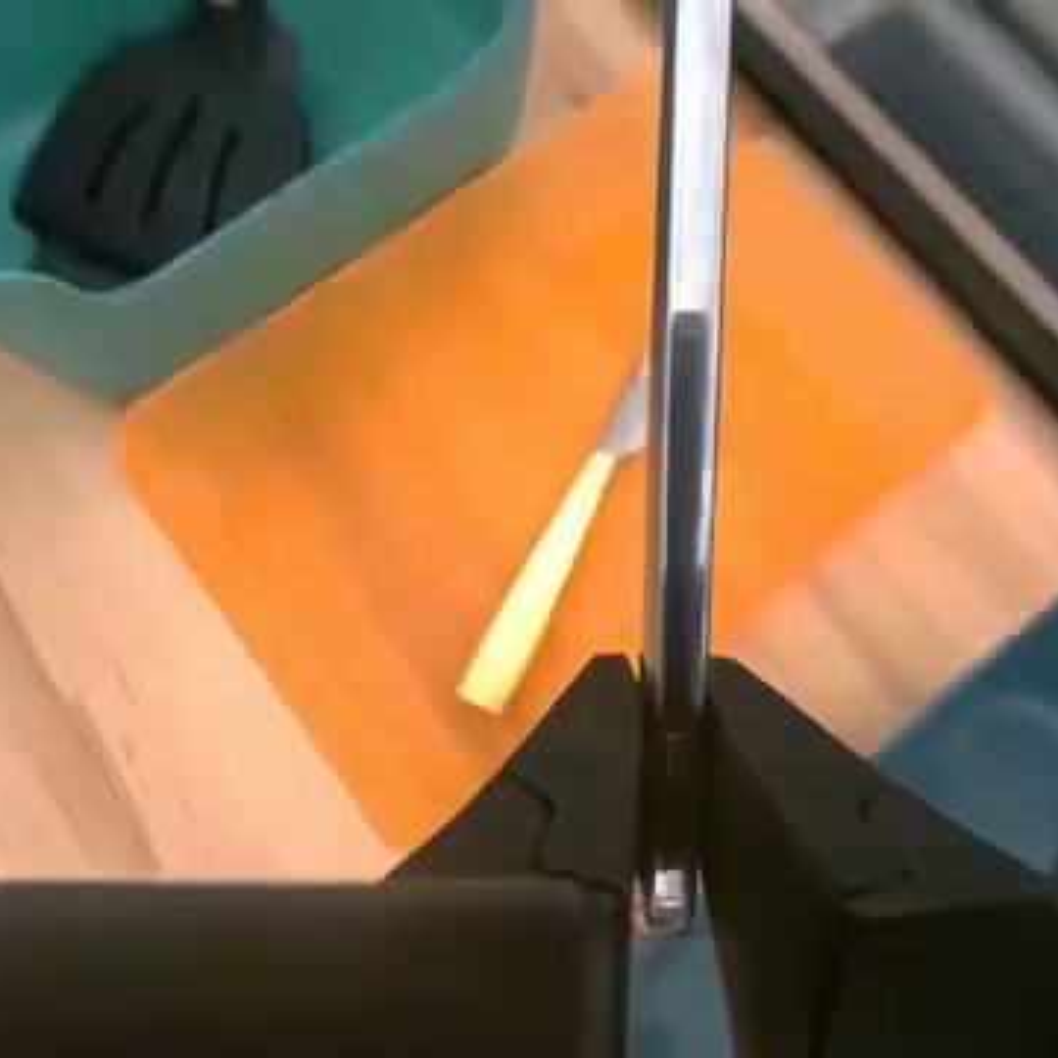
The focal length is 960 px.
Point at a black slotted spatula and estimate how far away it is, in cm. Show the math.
Location: (174, 142)
Endpoints: (31, 228), (296, 53)
Span in pixels = √((296 − 31)² + (228 − 53)²) = 318 px
Actual span ≈ 13.4 cm
Depth = focal length × actual span / span in pixels = 960 × 13.4 / 318 = 40.5 cm
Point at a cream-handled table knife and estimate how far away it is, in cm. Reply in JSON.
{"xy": [515, 633], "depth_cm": 35.7}
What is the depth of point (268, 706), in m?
0.36
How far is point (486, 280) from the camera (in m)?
0.41
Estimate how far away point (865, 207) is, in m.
0.43
